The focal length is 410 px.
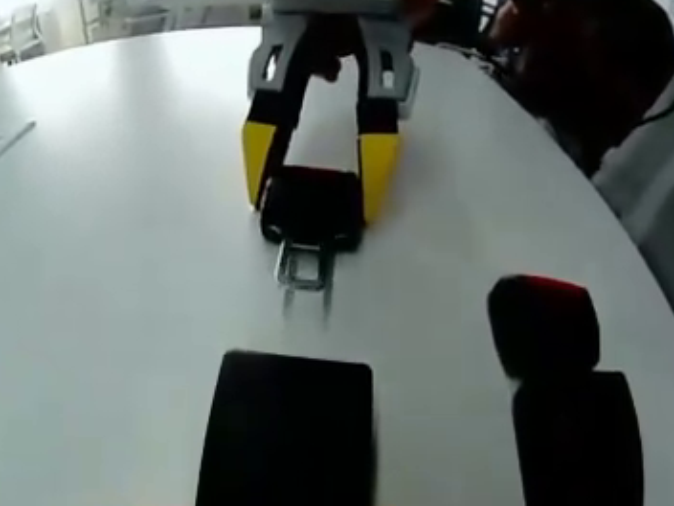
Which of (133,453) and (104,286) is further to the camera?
(104,286)

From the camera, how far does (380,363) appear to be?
0.167 meters

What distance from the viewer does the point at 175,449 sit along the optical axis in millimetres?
126

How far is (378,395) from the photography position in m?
0.155

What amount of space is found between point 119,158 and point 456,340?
26.8 centimetres

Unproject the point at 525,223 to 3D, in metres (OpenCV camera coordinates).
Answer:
(0.134, -0.025, 0.267)

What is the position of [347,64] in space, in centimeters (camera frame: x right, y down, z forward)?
(2.2, -25.2, 50.2)

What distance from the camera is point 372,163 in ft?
0.705

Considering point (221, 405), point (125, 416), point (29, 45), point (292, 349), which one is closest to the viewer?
point (221, 405)

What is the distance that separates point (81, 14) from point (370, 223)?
4.559 metres

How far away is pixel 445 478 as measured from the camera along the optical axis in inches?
5.18

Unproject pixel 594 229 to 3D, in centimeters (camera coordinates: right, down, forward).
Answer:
(21.1, -2.9, 28.5)

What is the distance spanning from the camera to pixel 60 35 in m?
2.997

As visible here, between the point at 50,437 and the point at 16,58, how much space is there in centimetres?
436.4

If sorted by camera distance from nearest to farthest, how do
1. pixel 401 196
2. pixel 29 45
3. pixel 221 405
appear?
pixel 221 405
pixel 401 196
pixel 29 45

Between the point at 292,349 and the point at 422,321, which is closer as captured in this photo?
the point at 292,349

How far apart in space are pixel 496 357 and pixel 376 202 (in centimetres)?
10.0

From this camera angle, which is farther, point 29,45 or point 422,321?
point 29,45

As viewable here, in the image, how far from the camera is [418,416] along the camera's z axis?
0.150m

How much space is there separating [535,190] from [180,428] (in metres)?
0.307

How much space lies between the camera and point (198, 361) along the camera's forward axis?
0.156m

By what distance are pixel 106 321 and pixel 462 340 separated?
167 millimetres

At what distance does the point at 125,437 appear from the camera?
0.411ft
